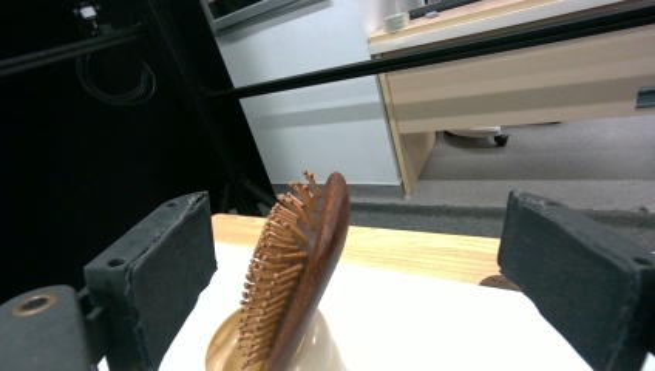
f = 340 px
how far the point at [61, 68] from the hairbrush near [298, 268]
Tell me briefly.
I'd say 1412 mm.
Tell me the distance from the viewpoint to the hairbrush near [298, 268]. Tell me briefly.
Estimated at 158 mm.
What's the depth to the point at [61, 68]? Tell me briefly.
Approximately 1149 mm.
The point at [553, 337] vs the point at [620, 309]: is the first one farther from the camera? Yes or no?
Yes.
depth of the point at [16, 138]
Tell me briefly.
1054 mm or so.
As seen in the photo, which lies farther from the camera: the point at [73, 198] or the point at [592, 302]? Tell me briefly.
Farther: the point at [73, 198]
